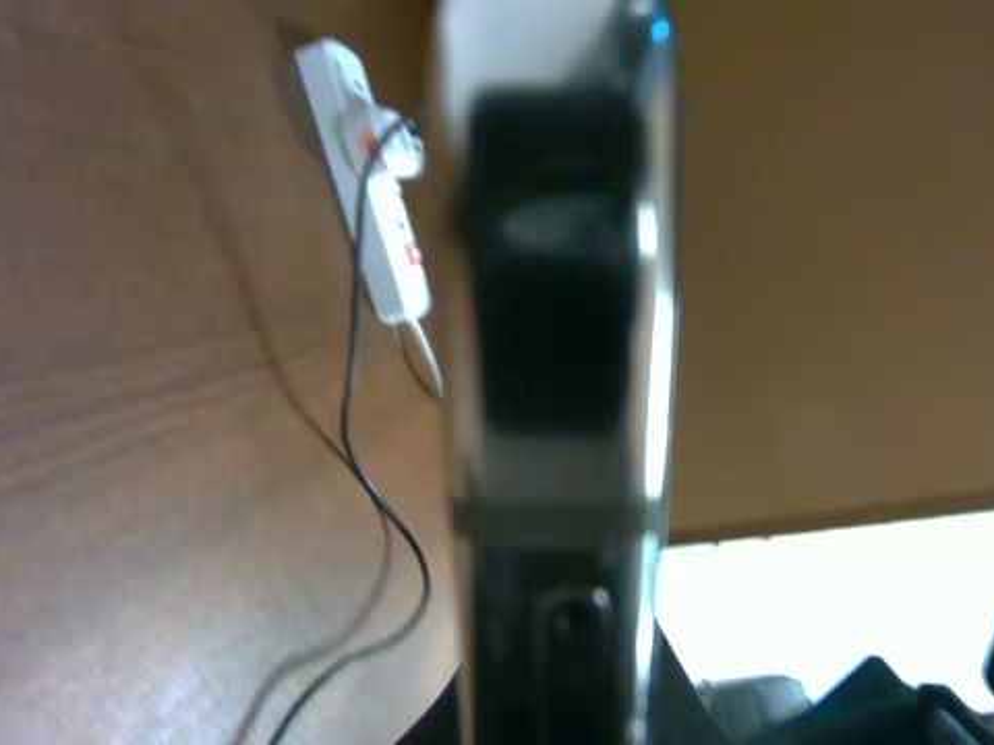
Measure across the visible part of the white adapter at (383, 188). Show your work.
Real size ≈ 20.7 cm
Endpoints: (343, 47), (420, 315)
Size in pixels = √((420 − 343)² + (315 − 47)²) = 279 px
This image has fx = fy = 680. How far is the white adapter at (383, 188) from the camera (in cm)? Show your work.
Distance from the camera = focal length × real size / size in pixels = 680 × 20.7 / 279 = 50.5 cm
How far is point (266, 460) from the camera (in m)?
0.360
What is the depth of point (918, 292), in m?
0.815
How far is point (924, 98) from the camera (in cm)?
76.4
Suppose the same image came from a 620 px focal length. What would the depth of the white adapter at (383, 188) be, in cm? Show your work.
Distance from the camera = focal length × real size / size in pixels = 620 × 20.7 / 279 = 46.0 cm
